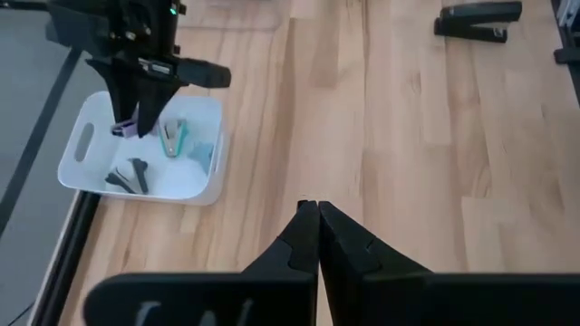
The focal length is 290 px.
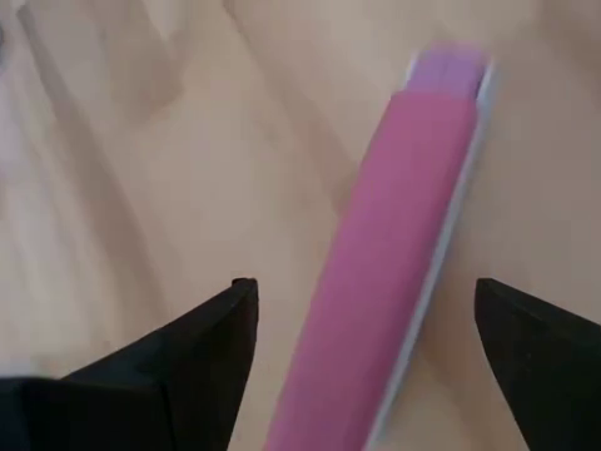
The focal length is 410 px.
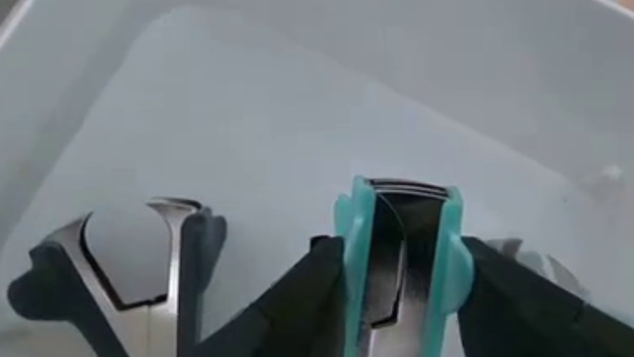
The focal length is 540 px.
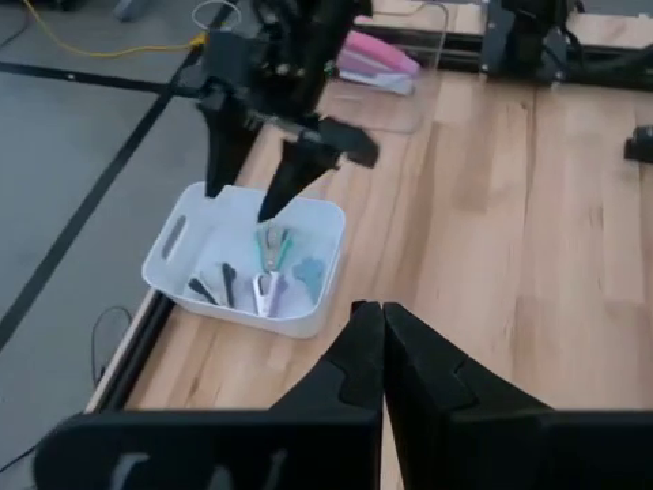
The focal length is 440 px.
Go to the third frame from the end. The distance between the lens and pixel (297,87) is 22.7 cm.
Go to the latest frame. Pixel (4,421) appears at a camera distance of 135.5 cm.
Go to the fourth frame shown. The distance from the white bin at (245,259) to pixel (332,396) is 49.8 cm.
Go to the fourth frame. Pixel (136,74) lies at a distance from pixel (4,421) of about 163.0 cm.
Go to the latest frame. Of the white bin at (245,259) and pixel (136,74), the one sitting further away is pixel (136,74).
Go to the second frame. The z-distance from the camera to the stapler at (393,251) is 12.8 cm.
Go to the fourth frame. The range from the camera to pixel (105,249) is 165.7 cm.
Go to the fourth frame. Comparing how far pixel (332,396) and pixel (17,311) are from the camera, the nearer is pixel (332,396).
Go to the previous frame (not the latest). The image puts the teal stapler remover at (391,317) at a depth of 10.5 cm.
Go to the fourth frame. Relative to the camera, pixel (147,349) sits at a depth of 50.1 cm.
